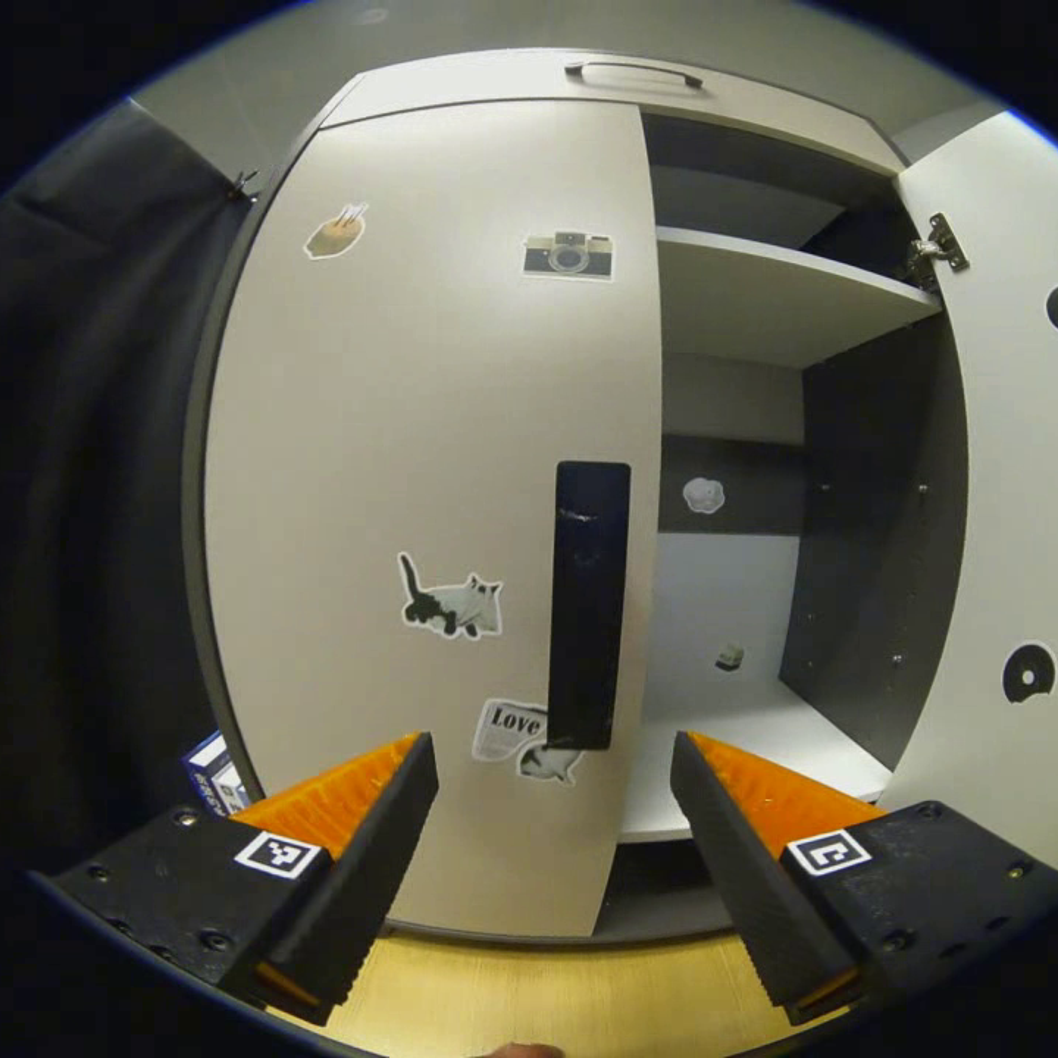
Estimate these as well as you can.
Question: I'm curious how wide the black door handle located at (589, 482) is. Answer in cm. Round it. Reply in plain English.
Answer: Around 3 cm across.

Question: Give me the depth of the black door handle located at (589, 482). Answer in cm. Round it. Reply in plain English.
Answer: It's about 18 cm away.

